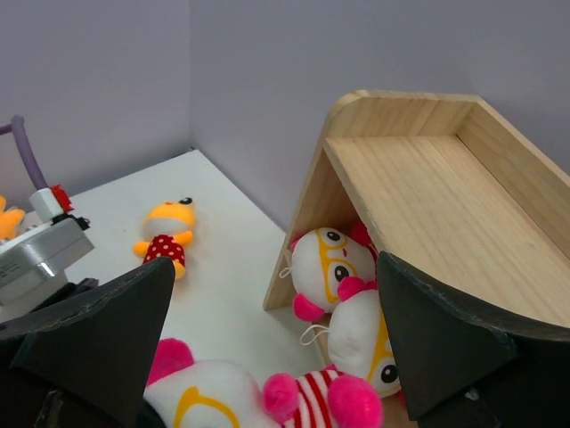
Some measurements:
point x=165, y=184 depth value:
87.1 cm
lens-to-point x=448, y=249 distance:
31.3 cm
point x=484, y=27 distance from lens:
39.7 cm
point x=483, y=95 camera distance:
42.7 cm
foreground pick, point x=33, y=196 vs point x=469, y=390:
Point x=469, y=390
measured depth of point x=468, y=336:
7.4 cm
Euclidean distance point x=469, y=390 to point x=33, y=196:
24.0 cm
